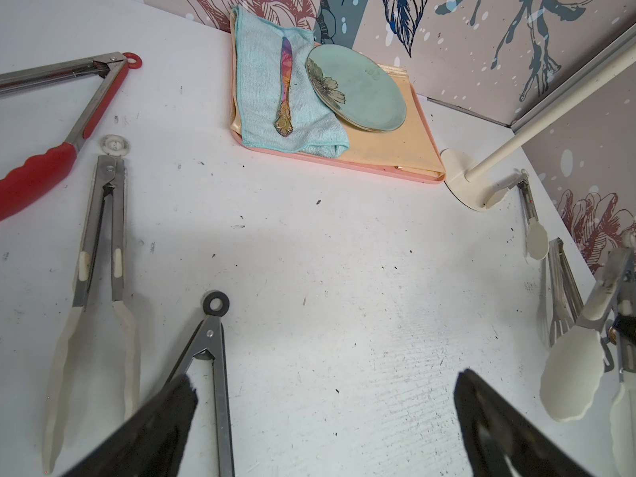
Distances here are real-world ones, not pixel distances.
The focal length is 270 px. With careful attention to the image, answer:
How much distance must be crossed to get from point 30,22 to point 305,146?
33.8 cm

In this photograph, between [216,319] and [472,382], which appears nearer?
[472,382]

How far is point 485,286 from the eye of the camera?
422 mm

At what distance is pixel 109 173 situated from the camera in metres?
0.253

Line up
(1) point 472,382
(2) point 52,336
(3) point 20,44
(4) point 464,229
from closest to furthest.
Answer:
1. (1) point 472,382
2. (2) point 52,336
3. (3) point 20,44
4. (4) point 464,229

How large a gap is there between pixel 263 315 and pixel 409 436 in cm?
19.1

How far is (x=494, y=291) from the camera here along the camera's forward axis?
427mm

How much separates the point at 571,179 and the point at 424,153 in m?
0.484

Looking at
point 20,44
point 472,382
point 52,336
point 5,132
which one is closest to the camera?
point 472,382

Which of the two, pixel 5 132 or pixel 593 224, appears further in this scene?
pixel 593 224

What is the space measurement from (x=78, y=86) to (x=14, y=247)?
0.595ft

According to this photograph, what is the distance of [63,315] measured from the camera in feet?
0.700

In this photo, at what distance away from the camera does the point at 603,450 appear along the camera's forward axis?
0.377m

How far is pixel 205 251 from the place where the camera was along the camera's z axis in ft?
0.907

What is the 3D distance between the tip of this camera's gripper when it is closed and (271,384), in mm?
178

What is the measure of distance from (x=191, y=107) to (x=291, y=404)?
1.132 ft

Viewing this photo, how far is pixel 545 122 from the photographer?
1.337 ft

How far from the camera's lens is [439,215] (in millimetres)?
452

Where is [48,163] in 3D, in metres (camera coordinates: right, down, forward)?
(-0.227, -0.059, 0.226)

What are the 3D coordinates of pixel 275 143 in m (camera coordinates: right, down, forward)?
(-0.056, -0.116, 0.346)

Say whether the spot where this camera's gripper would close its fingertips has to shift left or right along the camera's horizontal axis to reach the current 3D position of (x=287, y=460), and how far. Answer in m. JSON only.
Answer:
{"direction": "left", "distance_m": 0.027}

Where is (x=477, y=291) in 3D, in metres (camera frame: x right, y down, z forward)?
(0.246, 0.076, 0.412)

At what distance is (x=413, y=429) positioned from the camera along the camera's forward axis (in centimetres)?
28.5

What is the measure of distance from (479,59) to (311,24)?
0.414 metres

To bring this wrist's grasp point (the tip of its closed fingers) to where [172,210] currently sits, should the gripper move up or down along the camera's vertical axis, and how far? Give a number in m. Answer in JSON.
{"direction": "up", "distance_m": 0.076}

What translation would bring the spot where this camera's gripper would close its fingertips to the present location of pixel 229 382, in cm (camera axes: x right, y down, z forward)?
(-7.8, 7.0, 14.2)

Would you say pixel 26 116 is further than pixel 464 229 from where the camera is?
No
